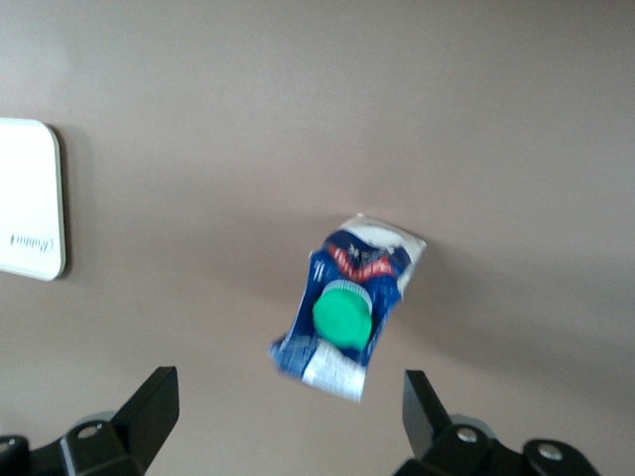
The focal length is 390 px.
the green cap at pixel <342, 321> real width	3.4 centimetres
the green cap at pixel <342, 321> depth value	22.2 centimetres
